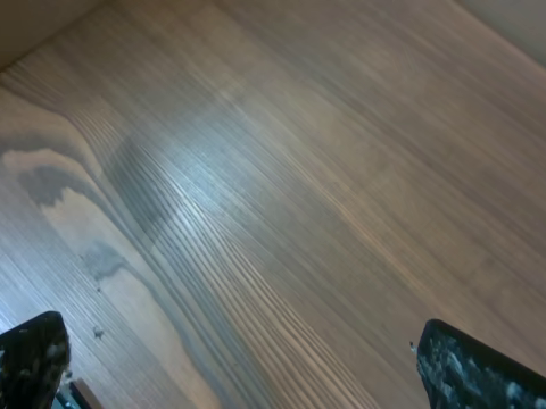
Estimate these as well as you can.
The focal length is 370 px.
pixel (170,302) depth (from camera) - 42 centimeters.
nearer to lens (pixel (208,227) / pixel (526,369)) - Pixel (526,369).
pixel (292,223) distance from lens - 46 centimeters.
